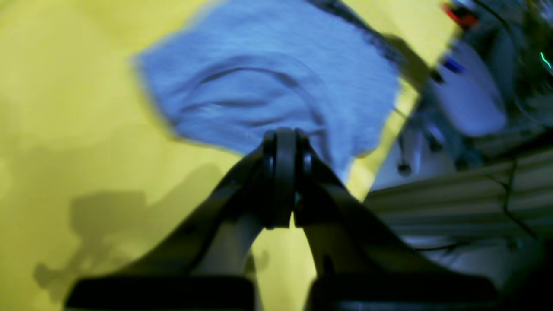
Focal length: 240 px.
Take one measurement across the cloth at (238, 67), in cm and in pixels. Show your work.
Actual size ≈ 30.8 cm
Endpoints: (155, 45), (391, 108)
Size in the image = sqrt((391 - 155)^2 + (108 - 45)^2) = 244 px
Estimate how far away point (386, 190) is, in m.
0.38
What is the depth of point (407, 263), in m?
0.05
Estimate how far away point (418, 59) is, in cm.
41.6
